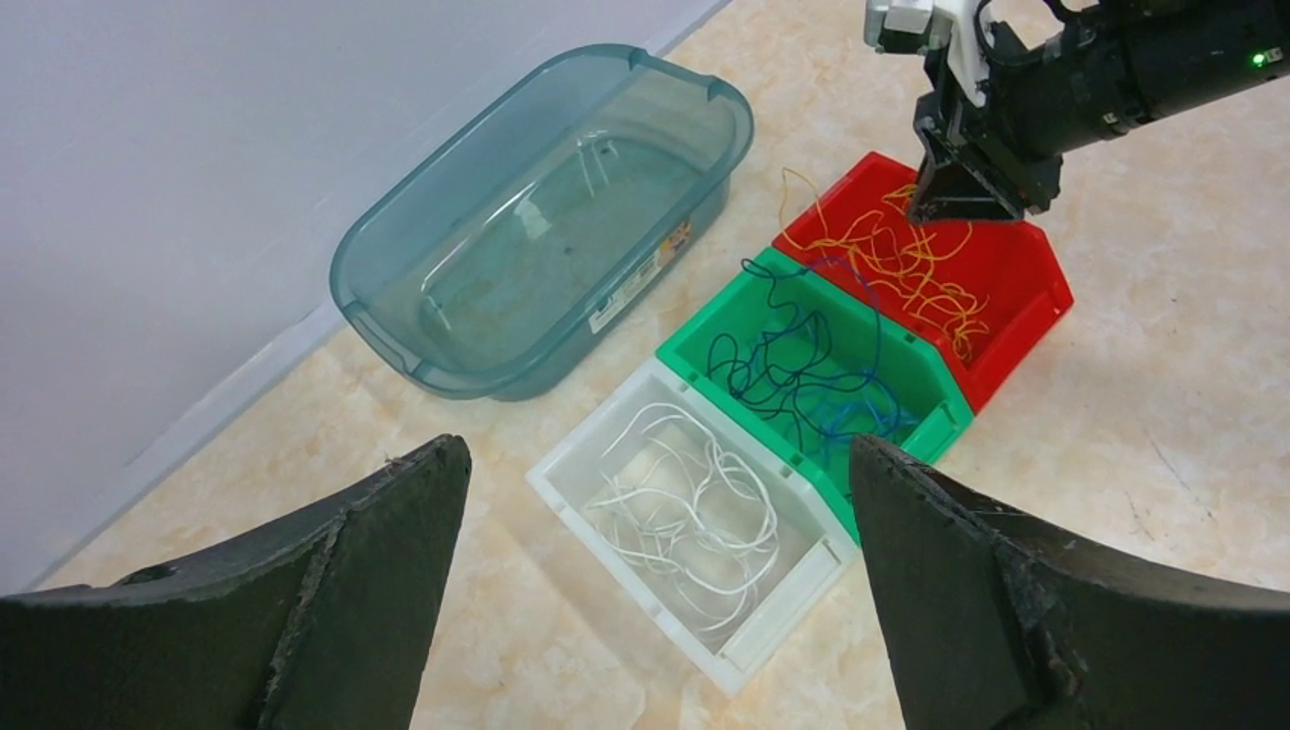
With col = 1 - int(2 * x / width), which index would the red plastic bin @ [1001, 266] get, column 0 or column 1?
Column 0
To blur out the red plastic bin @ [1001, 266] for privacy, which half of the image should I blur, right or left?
Right
